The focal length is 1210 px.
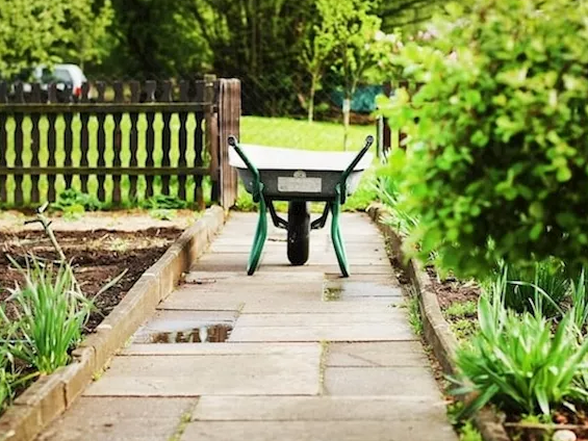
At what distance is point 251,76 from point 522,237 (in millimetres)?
25482

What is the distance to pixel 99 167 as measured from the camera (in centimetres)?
1146

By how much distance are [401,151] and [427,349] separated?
5.82 ft

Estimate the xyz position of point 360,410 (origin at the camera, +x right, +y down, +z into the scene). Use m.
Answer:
(0.24, 0.70, 4.46)

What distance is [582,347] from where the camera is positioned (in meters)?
4.25

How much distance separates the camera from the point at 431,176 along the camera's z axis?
3.66m

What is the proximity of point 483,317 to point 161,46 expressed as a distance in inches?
1217

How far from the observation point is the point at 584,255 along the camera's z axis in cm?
375

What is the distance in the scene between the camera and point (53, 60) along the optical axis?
77.9 ft

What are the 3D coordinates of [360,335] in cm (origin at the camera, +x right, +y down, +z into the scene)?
(32, 55, 586)

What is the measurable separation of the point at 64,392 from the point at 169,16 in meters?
30.4

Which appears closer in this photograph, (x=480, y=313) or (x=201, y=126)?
(x=480, y=313)

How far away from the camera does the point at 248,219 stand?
1089 centimetres

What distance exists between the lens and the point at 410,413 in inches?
174

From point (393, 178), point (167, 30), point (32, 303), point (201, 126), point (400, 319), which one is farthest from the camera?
point (167, 30)

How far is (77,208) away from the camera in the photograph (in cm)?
1108

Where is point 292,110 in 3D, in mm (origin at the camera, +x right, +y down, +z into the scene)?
(-23, -2543, 27958)

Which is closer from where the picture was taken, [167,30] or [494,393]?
[494,393]

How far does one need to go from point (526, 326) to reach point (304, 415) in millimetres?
865

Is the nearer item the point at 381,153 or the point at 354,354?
the point at 354,354

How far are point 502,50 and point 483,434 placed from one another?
4.21ft

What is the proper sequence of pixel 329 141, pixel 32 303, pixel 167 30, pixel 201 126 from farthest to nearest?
1. pixel 167 30
2. pixel 329 141
3. pixel 201 126
4. pixel 32 303

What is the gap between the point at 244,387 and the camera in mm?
4862
